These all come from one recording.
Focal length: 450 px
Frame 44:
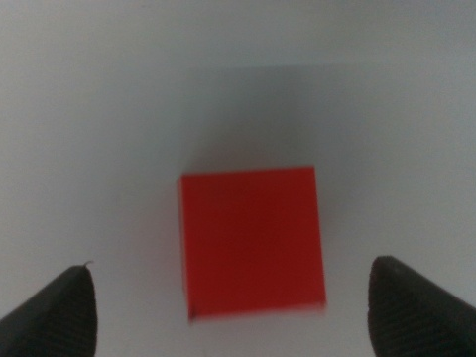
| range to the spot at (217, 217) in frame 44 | 167 mm |
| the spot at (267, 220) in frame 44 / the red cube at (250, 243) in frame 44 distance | 11 mm |
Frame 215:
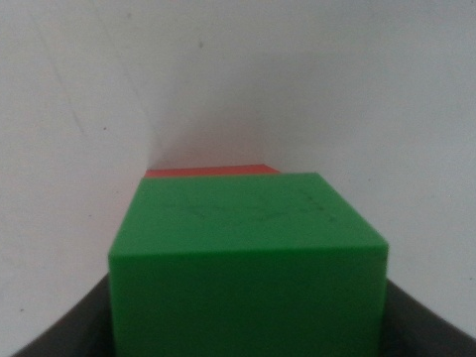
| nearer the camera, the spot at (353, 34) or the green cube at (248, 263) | the green cube at (248, 263) |
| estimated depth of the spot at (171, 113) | 180 mm |
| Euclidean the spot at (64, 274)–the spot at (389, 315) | 135 mm |
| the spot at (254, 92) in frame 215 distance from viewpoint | 186 mm |
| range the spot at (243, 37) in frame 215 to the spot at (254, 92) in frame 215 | 22 mm |
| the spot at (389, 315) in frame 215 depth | 89 mm |
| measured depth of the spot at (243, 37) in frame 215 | 183 mm |
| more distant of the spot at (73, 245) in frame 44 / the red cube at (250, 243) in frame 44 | the spot at (73, 245) in frame 44 |
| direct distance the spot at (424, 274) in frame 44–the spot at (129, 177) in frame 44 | 153 mm |
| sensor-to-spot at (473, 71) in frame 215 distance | 195 mm |
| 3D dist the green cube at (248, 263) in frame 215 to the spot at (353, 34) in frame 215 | 130 mm |
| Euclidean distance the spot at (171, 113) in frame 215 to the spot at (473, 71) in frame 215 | 129 mm |
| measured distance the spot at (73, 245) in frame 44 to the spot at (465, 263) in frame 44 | 195 mm |
